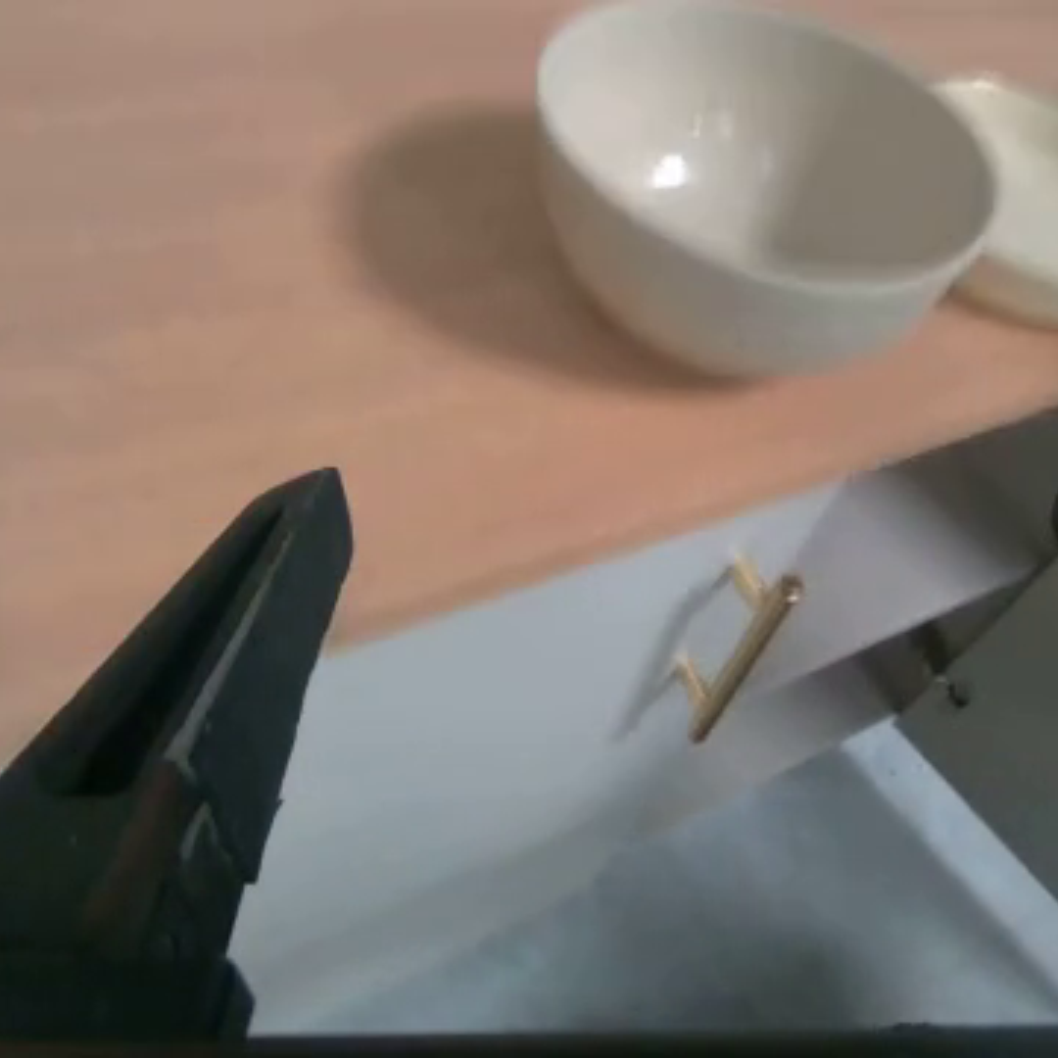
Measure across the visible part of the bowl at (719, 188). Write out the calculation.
Real span ≈ 13.5 cm
Edge pixels: (545, 188), (994, 188)
Span in the image = 994 − 545 = 449 px
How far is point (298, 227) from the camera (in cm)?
29.7
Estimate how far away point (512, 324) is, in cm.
29.0
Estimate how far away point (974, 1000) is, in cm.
98.6
